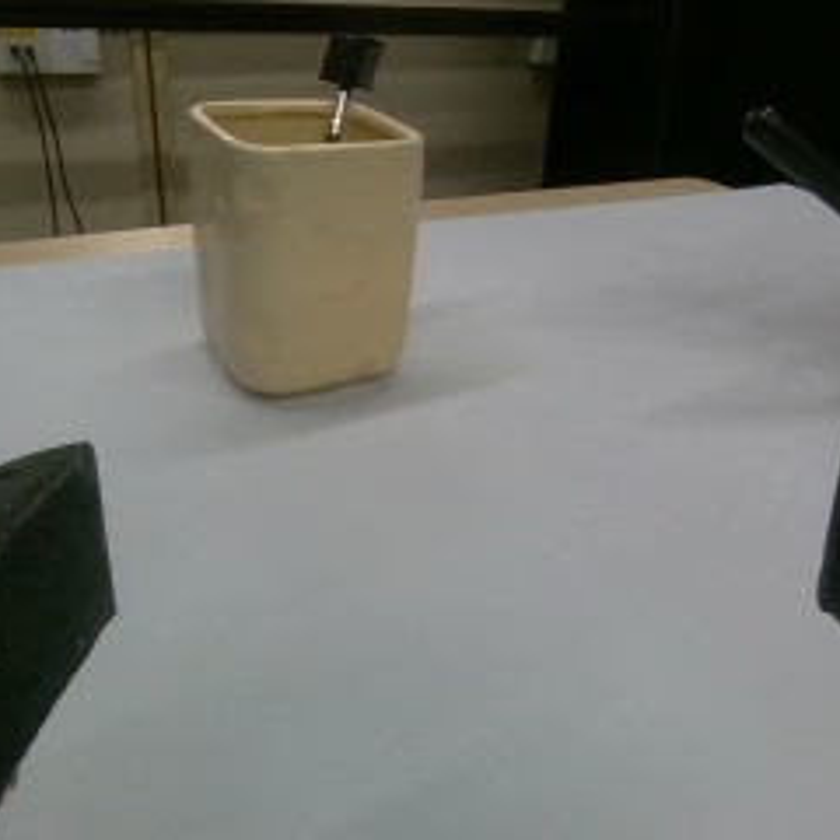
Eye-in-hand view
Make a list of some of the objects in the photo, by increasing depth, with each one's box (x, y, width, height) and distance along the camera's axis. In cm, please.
- beige ceramic cup: [189, 102, 235, 294]; 29.2 cm
- white power outlet: [528, 38, 28, 32]; 173.9 cm

